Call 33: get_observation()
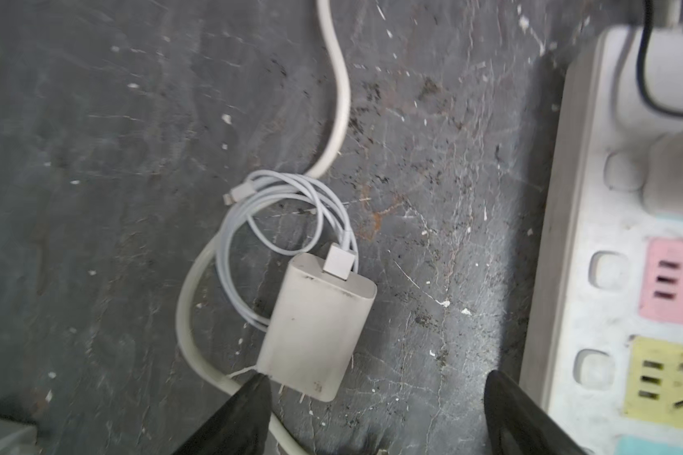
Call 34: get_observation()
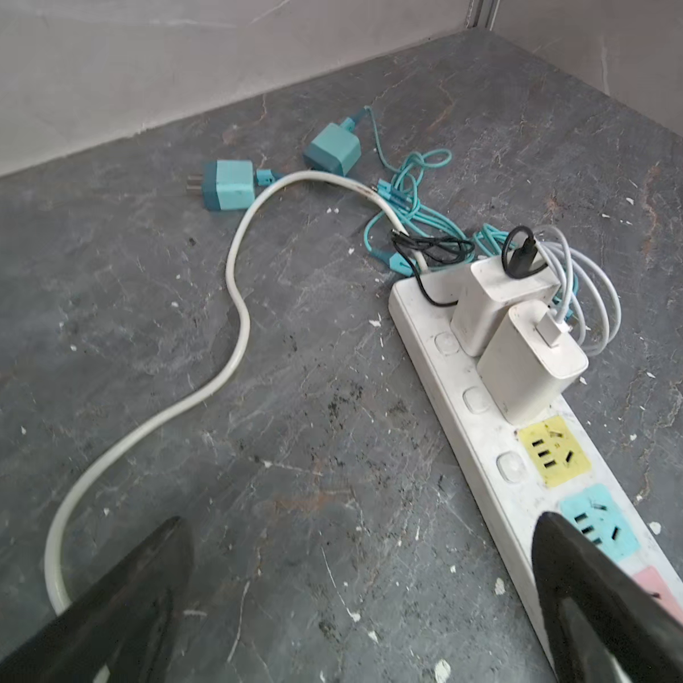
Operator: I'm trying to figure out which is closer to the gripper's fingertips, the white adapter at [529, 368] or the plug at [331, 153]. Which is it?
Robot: white adapter
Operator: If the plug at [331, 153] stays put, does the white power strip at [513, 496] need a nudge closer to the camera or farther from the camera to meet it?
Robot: farther
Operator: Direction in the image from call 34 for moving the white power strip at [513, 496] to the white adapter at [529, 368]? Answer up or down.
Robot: up
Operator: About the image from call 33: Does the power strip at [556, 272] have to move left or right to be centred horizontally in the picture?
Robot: left
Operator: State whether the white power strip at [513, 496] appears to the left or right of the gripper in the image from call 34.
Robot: right
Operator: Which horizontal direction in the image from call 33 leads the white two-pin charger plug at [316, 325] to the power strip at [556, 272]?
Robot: right
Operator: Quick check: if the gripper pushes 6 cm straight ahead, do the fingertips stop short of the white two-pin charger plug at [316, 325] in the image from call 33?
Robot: no
